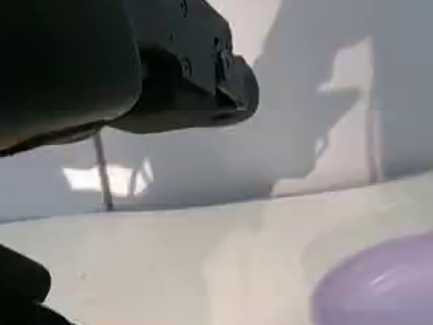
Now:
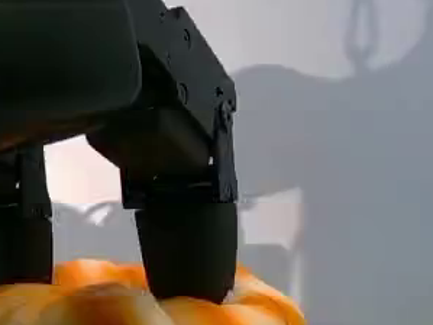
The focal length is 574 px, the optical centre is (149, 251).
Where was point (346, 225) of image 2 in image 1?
[411, 60]
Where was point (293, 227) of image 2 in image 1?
[365, 71]
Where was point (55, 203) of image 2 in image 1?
hidden
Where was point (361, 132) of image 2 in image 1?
out of view
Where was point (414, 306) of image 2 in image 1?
out of view
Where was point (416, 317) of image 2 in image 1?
out of view
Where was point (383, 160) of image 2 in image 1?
out of view
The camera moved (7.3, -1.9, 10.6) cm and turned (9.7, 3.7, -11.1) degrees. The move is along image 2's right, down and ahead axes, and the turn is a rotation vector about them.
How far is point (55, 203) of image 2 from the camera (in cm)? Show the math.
In image 1: hidden, so can't triangulate
Depth by eye: about 45.7 cm
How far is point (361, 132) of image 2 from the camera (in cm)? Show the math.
In image 1: out of view, so can't triangulate
Depth by eye: about 45.1 cm
